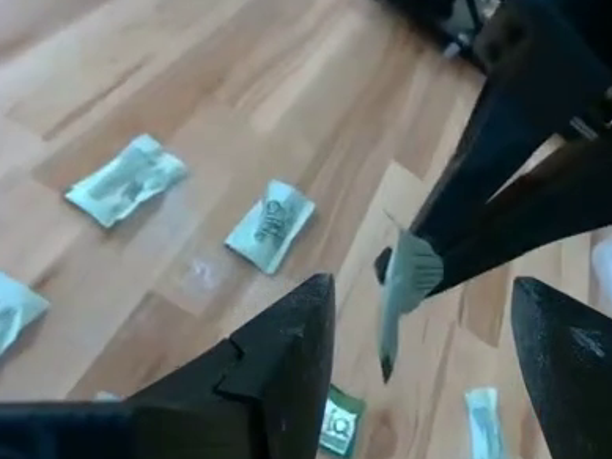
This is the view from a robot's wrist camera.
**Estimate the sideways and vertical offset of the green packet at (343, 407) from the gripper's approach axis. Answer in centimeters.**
Move the gripper 3.3 cm to the left and 13.9 cm down.

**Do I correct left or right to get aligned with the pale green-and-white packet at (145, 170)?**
Left!

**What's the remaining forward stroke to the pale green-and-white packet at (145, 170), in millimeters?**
182 mm along the approach axis.

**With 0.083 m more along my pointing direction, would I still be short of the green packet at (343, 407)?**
yes

